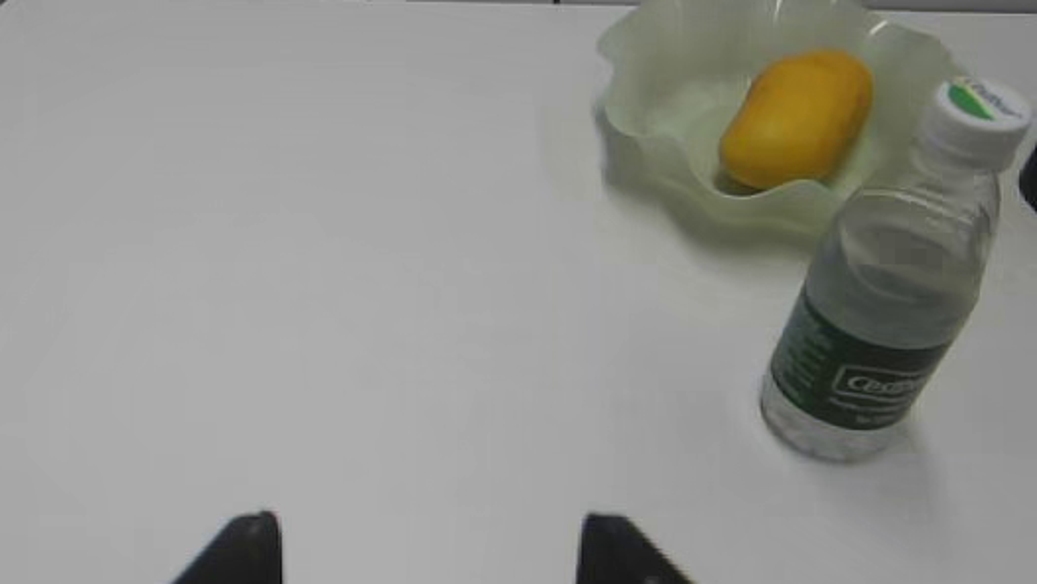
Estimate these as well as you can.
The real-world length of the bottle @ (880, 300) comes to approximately 17.0 centimeters.
